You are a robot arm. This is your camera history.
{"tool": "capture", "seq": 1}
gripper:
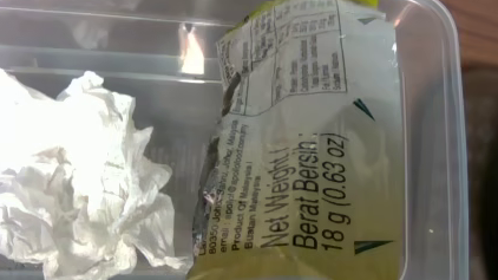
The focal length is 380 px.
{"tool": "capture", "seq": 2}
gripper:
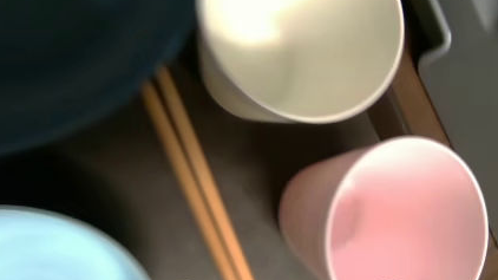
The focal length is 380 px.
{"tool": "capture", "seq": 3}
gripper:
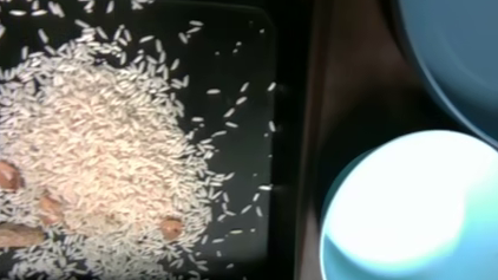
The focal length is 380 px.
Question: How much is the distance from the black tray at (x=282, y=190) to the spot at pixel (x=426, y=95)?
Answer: Roughly 0.108 m.

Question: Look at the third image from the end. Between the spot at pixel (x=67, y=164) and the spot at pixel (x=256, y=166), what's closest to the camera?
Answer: The spot at pixel (x=256, y=166).

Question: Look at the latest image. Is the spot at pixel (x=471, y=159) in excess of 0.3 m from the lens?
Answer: Nope.

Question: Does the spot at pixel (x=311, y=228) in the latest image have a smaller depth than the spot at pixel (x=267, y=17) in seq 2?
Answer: Nope.

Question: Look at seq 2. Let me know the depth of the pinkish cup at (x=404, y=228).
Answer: Roughly 0.182 m.

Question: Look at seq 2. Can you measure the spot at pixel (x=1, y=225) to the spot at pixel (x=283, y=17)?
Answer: Roughly 0.159 m.

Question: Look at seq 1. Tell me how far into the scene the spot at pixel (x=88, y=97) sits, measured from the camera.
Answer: Roughly 0.198 m.

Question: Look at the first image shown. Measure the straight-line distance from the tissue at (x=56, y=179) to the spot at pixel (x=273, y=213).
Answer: Roughly 0.150 m.

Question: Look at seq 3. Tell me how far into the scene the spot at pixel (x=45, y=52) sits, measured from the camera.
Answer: Roughly 0.213 m.

